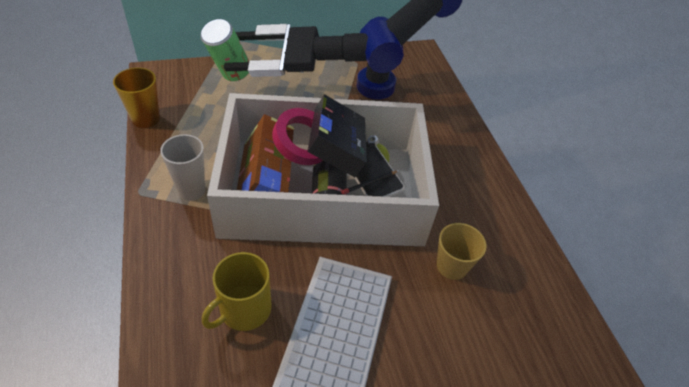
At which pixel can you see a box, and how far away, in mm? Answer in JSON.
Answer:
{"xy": [338, 136], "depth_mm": 864}

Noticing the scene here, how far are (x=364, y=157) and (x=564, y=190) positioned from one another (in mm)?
1300

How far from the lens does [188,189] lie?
3.071 feet

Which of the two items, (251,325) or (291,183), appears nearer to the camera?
(251,325)

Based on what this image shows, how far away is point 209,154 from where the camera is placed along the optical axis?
1047mm

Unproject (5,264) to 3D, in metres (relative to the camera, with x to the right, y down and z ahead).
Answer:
(-1.011, 0.212, 1.525)

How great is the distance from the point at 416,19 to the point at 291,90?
34.4cm

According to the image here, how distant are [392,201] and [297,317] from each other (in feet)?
0.797

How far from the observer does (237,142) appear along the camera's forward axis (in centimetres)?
102.8

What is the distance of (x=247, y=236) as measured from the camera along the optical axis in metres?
0.913

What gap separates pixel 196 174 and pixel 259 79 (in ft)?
1.277

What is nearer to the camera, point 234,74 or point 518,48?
point 234,74

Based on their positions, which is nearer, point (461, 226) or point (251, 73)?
point (461, 226)

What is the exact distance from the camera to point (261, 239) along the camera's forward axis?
3.021 feet

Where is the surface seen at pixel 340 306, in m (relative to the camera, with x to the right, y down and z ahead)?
(-0.007, 0.185, 0.833)

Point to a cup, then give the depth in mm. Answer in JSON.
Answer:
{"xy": [140, 100], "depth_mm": 1017}

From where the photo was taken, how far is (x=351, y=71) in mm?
1263

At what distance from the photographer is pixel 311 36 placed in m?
1.018

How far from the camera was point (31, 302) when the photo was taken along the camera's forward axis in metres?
1.453
